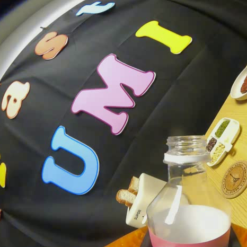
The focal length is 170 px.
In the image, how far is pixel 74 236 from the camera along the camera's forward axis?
708mm

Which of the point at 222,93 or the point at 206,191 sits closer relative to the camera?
the point at 206,191

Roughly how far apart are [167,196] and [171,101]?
2.114 feet

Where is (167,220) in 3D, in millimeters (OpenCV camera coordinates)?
(23, 68, 88)

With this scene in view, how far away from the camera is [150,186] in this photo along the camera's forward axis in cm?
39.6

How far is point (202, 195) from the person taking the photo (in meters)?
0.091

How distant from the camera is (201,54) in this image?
71.6 cm

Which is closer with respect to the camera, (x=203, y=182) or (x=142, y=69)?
(x=203, y=182)

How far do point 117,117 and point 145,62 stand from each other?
30.2 centimetres

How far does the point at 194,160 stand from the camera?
0.318ft

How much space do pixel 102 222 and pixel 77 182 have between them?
0.239 metres

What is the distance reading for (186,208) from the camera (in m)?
0.088

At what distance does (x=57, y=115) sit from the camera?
76.7cm

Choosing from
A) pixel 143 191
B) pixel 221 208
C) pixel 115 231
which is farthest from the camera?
pixel 115 231

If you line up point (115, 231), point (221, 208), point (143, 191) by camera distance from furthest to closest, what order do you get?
point (115, 231), point (143, 191), point (221, 208)

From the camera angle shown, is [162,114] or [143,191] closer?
[143,191]

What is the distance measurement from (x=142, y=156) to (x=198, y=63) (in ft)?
1.779

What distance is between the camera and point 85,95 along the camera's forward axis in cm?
75.2

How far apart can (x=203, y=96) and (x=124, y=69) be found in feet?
1.221

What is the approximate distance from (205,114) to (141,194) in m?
0.501

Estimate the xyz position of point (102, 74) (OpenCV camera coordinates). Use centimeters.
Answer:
(-10.9, -24.5, 75.3)

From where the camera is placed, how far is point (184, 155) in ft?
0.329

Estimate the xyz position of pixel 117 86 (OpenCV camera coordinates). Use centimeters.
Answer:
(-3.6, -18.2, 73.7)
